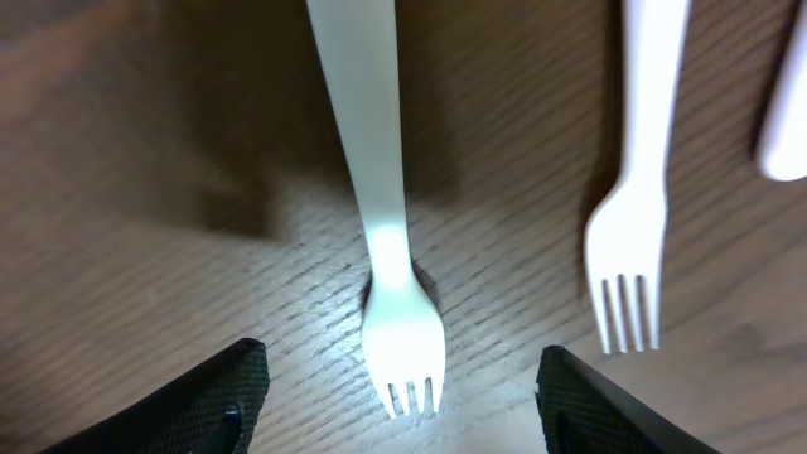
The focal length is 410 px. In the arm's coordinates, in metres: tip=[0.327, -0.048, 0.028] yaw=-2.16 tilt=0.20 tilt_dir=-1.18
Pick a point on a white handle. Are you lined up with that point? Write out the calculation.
White handle: at (783, 138)
Where the gripper would land: (387, 305)
Gap right in the image ≈ 0.122 m
Gap up in the image ≈ 0.053 m
Image right, in the arm's axes = (cos(yaw), sin(yaw)) = (cos(-2.16), sin(-2.16)) = (-0.556, -0.831)
Image up, in the arm's axes = (-sin(yaw), cos(yaw)) = (0.831, -0.556)
Move = gap right × image right + gap up × image up = 0.122 × (-0.556, -0.831) + 0.053 × (0.831, -0.556) = (-0.024, -0.131) m
New position = tip + move = (0.327, -0.048) + (-0.024, -0.131) = (0.303, -0.179) m
Distance to move = √((-0.024)² + (-0.131)²) = 0.133 m
Lined up (within 0.02 m)? 0.133 ≥ 0.02, so no
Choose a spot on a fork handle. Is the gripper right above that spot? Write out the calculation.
Fork handle: at (653, 24)
Where the gripper would land: (387, 305)
Gap right in the image ≈ 0.072 m
Gap up in the image ≈ 0.083 m
Image right, in the arm's axes = (cos(yaw), sin(yaw)) = (cos(-2.16), sin(-2.16)) = (-0.556, -0.831)
Image up, in the arm's axes = (-sin(yaw), cos(yaw)) = (0.831, -0.556)
Move = gap right × image right + gap up × image up = 0.072 × (-0.556, -0.831) + 0.083 × (0.831, -0.556) = (0.029, -0.106) m
New position = tip + move = (0.327, -0.048) + (0.029, -0.106) = (0.356, -0.154) m
Distance to move = √(0.029² + (-0.106)²) = 0.110 m
Lined up (within 0.02 m)? 0.110 ≥ 0.02, so no
